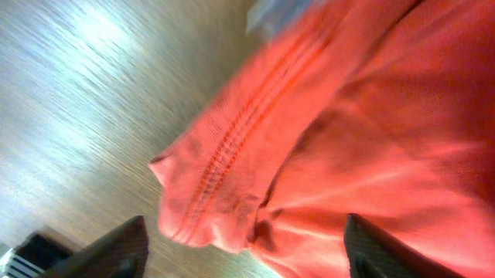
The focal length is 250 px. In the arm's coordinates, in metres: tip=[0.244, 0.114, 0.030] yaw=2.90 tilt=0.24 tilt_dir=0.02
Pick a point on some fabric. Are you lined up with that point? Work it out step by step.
Fabric: pixel (344, 130)
Where the gripper would land: (264, 169)
Gap right in the picture: about 0.034 m
Gap up in the picture: about 0.027 m
Picture right, in the arm's axes = (cos(yaw), sin(yaw)) = (cos(2.90), sin(2.90)) = (-0.971, 0.239)
Picture up, in the arm's axes = (-sin(yaw), cos(yaw)) = (-0.239, -0.971)
Move = gap right * picture right + gap up * picture up = 0.034 * (-0.971, 0.239) + 0.027 * (-0.239, -0.971) = (-0.039, -0.018) m
Target = tip + move = (0.244, 0.114) + (-0.039, -0.018) = (0.205, 0.096) m
Length of the move = sqrt((-0.039)^2 + (-0.018)^2) = 0.043 m
Lined up (within 0.02 m)? 0.043 >= 0.02, so no
